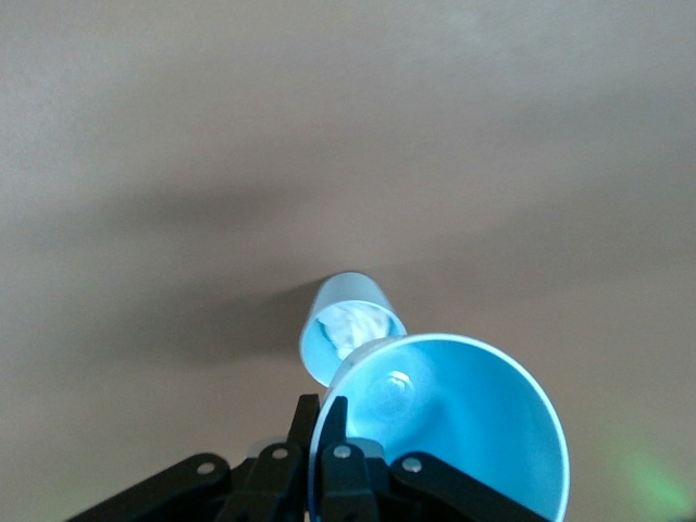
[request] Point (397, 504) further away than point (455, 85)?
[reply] No.
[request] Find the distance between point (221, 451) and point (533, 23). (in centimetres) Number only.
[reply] 46.6
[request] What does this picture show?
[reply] A black gripper holds a blue cup over a plain greyish surface, with a smaller blue cup containing something white just beyond it.
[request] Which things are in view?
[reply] Two blue cups, something white, a black gripper, a plain surface
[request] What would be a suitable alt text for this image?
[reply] A black gripper with a blue cup near a smaller cup holding something white.
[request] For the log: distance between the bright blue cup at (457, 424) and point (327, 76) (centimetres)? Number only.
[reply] 25.7
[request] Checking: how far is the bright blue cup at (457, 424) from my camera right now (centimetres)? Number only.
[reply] 18.5
